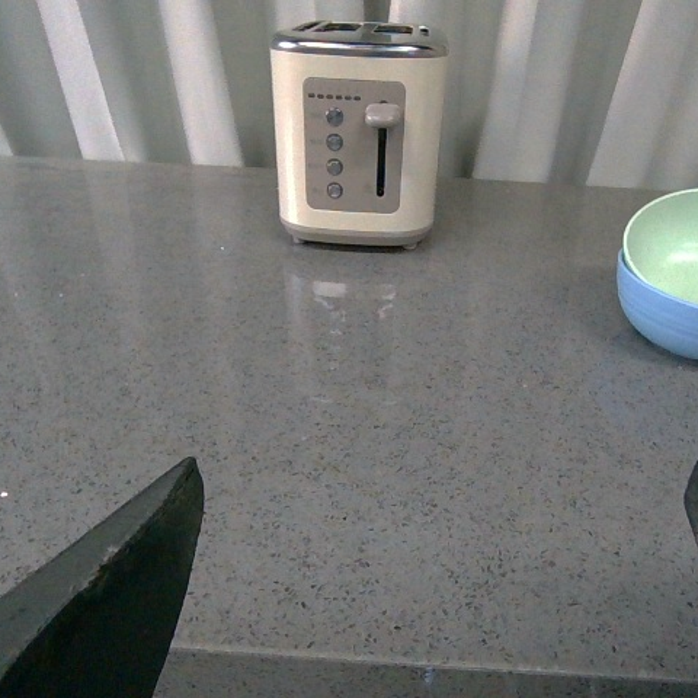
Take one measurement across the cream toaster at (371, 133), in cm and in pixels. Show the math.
Physical size ≈ 14.3 cm
Opposite edges: (275, 127), (440, 138)
Size in the image = √((440 - 275)² + (138 - 127)²) = 165 px
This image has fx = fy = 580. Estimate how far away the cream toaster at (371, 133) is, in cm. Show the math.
Depth = focal length × physical size / size in the image = 580 × 14.3 / 165 = 50.3 cm
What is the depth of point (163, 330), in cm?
42.3
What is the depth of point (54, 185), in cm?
71.5
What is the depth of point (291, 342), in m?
0.415
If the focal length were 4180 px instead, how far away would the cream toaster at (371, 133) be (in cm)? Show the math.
Depth = focal length × physical size / size in the image = 4180 × 14.3 / 165 = 362.3 cm
